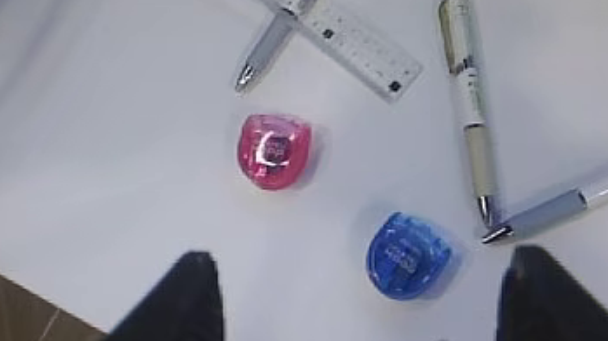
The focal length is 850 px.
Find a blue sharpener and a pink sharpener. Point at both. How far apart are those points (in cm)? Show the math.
Blue sharpener: at (412, 254), depth ≈ 43.0 cm
Pink sharpener: at (276, 150), depth ≈ 46.0 cm
Gap in the image plane ≈ 8.8 cm
Depth gap = 46.0 − 43.0 = 3.0 cm
Distance = √(gap in the image plane² + depth gap²) = √(8.8² + 3.0²) = 9.3 cm
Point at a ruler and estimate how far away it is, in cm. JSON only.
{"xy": [361, 46], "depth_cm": 49.2}
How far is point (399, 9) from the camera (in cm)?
50.1
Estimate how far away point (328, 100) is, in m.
0.487
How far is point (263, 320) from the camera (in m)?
0.449
